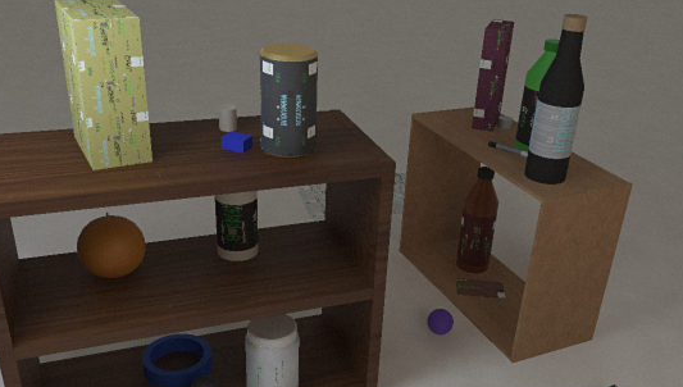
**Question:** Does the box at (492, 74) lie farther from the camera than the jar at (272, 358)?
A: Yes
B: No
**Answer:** A

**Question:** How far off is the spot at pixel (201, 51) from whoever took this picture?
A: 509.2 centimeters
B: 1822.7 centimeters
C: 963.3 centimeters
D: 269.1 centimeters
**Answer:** D

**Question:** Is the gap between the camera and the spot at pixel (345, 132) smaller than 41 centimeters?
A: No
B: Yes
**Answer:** A

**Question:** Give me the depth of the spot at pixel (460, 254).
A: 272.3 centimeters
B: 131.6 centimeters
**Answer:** B

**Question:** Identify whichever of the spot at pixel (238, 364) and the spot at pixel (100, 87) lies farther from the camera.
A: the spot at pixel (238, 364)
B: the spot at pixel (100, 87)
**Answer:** A

